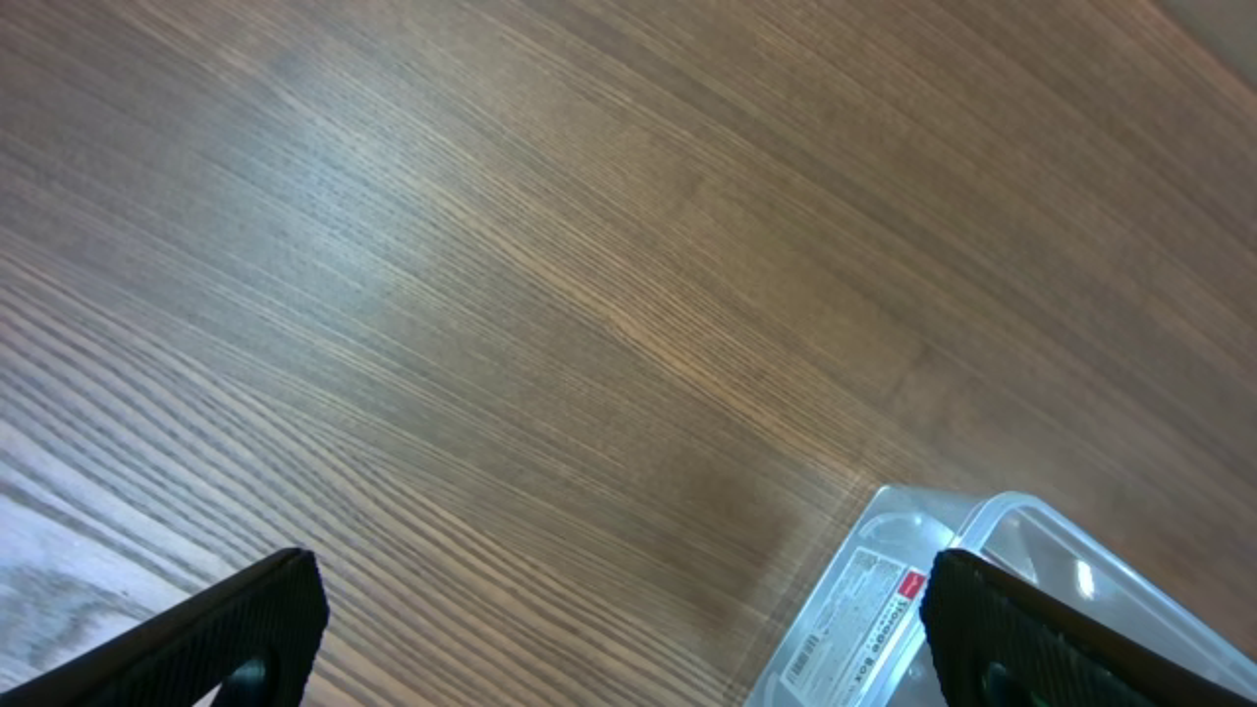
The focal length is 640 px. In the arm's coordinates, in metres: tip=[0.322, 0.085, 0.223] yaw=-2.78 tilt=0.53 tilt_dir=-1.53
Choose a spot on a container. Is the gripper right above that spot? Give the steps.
Container: at (849, 660)
Where the gripper would land: (541, 441)
Gap right in the image ≈ 0.129 m
Gap up in the image ≈ -0.087 m
Image right, in the arm's axes = (cos(yaw), sin(yaw)) = (cos(-2.78), sin(-2.78)) = (-0.935, -0.354)
Image up, in the arm's axes = (-sin(yaw), cos(yaw)) = (0.354, -0.935)
Move = gap right × image right + gap up × image up = 0.129 × (-0.935, -0.354) + (-0.087) × (0.354, -0.935) = (-0.151, 0.036) m
Target = tip + move = (0.322, 0.085) + (-0.151, 0.036) = (0.171, 0.121) m
Length of the move = √((-0.151)² + 0.036²) = 0.155 m
Lined up (within 0.02 m)? 0.155 ≥ 0.02, so no
